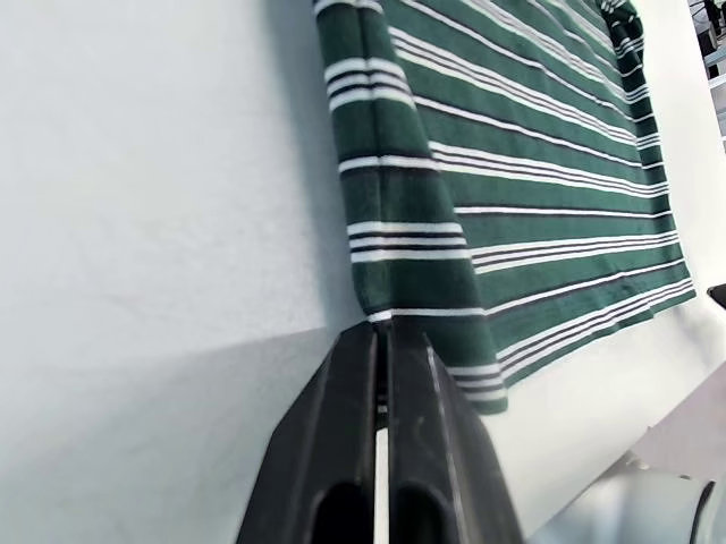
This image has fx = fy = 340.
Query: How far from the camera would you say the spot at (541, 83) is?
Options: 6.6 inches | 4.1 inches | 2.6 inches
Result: 6.6 inches
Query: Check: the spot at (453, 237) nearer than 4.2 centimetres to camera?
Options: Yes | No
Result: No
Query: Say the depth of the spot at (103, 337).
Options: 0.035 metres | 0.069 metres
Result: 0.069 metres
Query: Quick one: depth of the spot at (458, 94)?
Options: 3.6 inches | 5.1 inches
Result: 5.1 inches
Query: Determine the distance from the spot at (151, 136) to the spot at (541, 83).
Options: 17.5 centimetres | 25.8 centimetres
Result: 17.5 centimetres
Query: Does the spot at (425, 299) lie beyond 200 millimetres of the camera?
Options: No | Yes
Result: No
